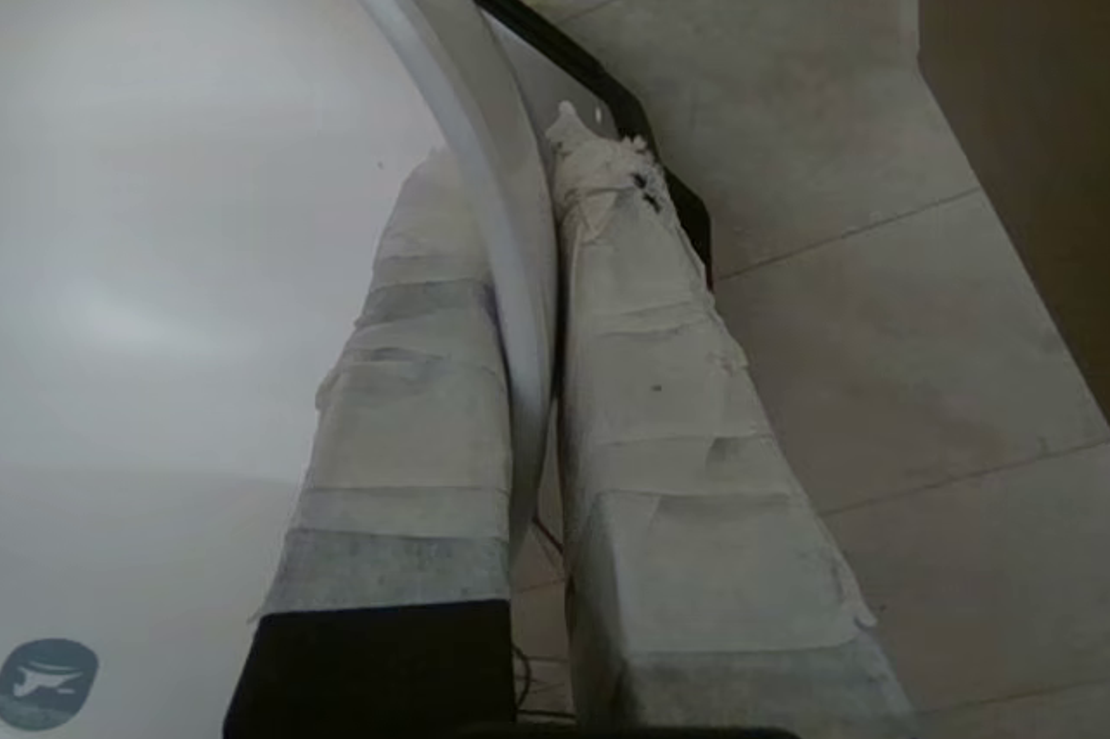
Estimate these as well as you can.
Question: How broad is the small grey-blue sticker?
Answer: about 1.3 cm

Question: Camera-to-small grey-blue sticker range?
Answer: about 15.7 cm

